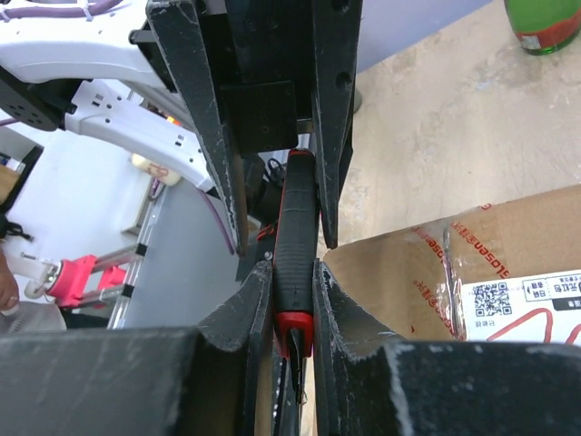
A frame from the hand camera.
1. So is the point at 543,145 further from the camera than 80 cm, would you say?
No.
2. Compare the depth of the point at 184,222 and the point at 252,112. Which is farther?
The point at 184,222.
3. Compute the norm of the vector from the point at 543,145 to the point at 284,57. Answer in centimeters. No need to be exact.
34 cm.
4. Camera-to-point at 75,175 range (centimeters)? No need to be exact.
228 cm.
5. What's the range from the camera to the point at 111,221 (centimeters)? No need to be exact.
234 cm.
